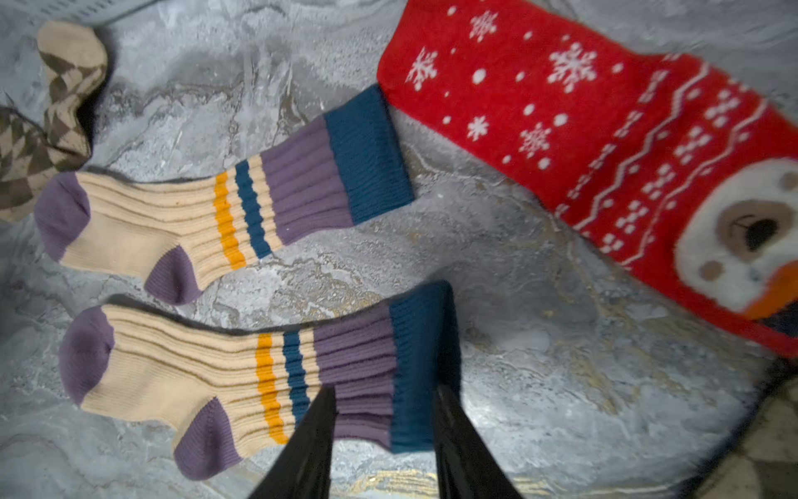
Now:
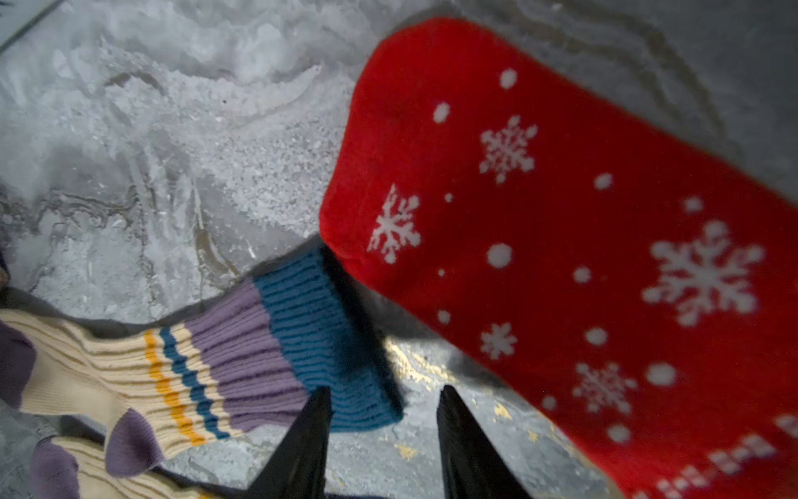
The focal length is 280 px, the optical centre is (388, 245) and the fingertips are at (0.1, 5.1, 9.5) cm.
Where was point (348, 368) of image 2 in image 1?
[382, 160]
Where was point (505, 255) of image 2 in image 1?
[481, 75]
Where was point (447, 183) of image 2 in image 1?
[452, 44]
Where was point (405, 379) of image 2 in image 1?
[417, 177]
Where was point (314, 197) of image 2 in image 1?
[372, 66]
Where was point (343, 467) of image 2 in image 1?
[361, 264]
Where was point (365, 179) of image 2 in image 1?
[408, 42]
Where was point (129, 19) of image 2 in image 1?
out of view
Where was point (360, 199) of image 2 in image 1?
[404, 53]
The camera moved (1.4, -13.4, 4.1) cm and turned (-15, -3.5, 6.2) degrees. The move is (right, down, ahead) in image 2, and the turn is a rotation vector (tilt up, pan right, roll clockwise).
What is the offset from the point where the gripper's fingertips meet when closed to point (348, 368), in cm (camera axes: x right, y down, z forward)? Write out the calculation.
Match in image 1: (382, 160)
Lens distortion: small
Without the rotation = (382, 160) rotated by (15, 3.5, -6.2) degrees = (385, 71)
Disparity in y = 71 - 368 = -297 px
Pixels from centre = 71 - 245 = -174 px
Depth = (focal length * move down - pixels from centre * move ahead) / disparity = (280 * (-13.4) - (-174) * 4.1) / (-297) = (-3752 - (-713.4)) / (-297) = -3038.6 / (-297) = 10.2 cm
Right of the camera: about -1.5 cm
Down from the camera: about 4.2 cm
From the fingertips = (right, down, depth) - fingertips = (-1.5, 4.2, 10.2) - (0.1, 5.1, 9.5) = (-1.6, -0.9, 0.7) cm
If I closed now, would that point be between the fingertips? maybe
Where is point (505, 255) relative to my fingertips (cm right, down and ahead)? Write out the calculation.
Match in image 1: (481, 75)
Lens distortion: small, but non-square pixels can throw off triangulation
Depth: about 8.3 cm
Right of the camera = (x - centre x) * depth / focal length = (505 - 388) * 8.3 / 280 = 3.5 cm
Down from the camera = (y - centre y) * depth / focal length = (255 - 245) * 8.3 / 280 = 0.3 cm
From the fingertips = (right, down, depth) - fingertips = (3.5, 0.3, 8.3) - (0.1, 5.1, 9.5) = (3.4, -4.8, -1.2) cm
If I closed now, would that point be between the fingertips? no
